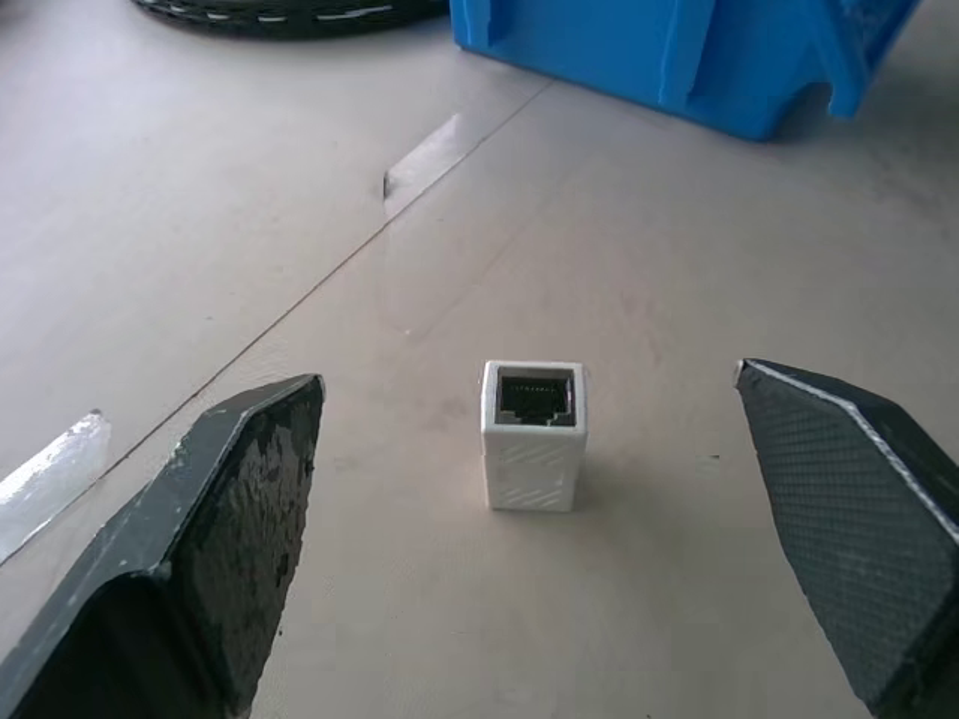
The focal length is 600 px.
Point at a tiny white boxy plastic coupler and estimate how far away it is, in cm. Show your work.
Pixel: (529, 436)
Edges: (481, 435), (586, 435)
Span in the image = 586 - 481 = 105 px
Actual span: about 2.0 cm
Distance = focal length * actual span / span in the image = 600 * 2.0 / 105 = 11.4 cm
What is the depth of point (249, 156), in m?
0.249
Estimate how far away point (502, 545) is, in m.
0.136
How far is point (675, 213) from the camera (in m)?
0.210
